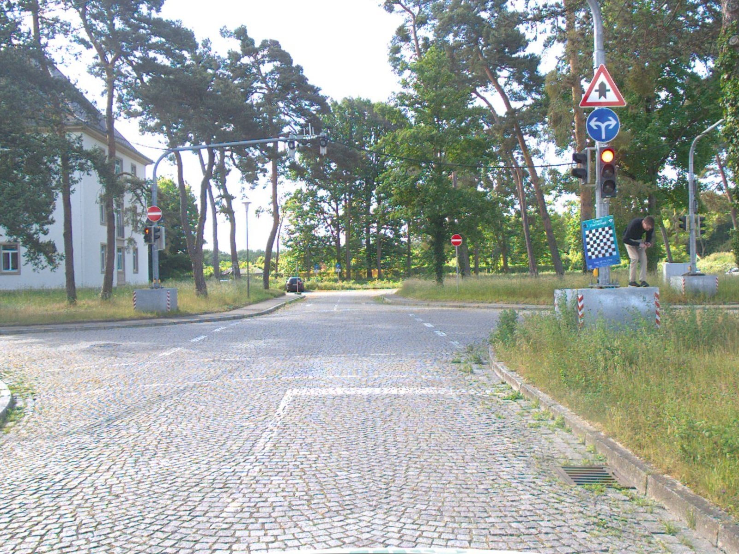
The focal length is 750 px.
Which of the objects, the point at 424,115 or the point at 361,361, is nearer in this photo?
the point at 361,361

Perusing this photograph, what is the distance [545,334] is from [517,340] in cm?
93

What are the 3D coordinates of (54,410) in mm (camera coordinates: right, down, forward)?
(-4091, 1650, 9699)

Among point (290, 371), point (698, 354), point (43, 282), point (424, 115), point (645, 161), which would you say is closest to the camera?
point (698, 354)

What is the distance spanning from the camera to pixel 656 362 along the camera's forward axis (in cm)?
894

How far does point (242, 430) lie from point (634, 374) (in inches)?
170

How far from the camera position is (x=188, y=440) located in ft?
23.7

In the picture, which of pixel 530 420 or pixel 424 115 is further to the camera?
pixel 424 115

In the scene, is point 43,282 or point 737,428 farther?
point 43,282

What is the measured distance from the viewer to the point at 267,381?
35.6 feet

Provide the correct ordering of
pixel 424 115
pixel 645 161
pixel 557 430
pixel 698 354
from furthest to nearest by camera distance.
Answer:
pixel 424 115, pixel 645 161, pixel 698 354, pixel 557 430

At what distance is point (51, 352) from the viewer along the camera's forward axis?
16906 millimetres

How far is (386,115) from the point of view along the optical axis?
43.4 m

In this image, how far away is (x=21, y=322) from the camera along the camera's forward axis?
25799 mm

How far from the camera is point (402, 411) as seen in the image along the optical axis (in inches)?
329

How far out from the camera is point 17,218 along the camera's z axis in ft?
80.6

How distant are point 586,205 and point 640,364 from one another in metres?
29.3

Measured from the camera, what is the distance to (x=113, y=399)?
10.0m

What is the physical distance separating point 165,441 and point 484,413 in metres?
3.46

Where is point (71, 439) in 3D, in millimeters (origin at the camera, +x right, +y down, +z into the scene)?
(-3033, 1575, 7594)

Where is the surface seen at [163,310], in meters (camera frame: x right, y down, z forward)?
(-8.17, 1.24, 29.61)

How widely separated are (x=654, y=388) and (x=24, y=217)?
2499 centimetres

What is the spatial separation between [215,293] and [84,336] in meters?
18.0
